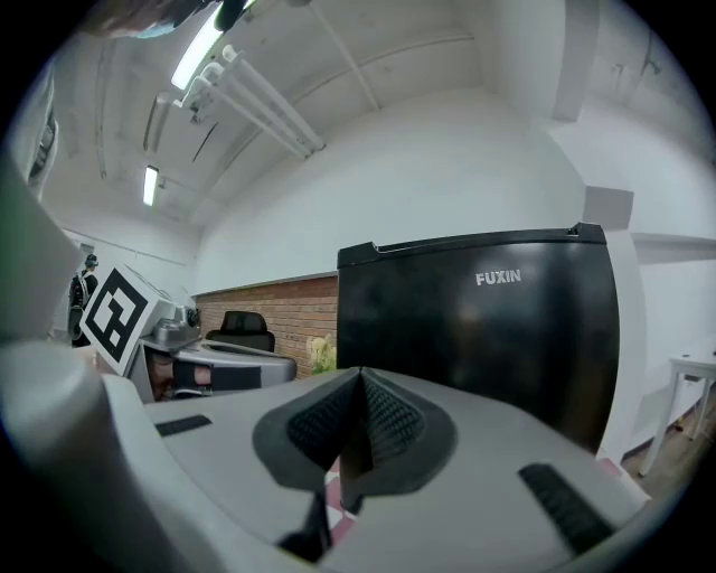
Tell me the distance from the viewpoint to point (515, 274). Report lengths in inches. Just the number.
5.9
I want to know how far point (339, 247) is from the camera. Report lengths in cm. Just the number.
110.3
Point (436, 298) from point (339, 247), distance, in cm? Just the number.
98.6
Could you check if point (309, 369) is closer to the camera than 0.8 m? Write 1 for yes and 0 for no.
0
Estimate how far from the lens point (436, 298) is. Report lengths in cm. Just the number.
18.3
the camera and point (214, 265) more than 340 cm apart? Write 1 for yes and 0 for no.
0
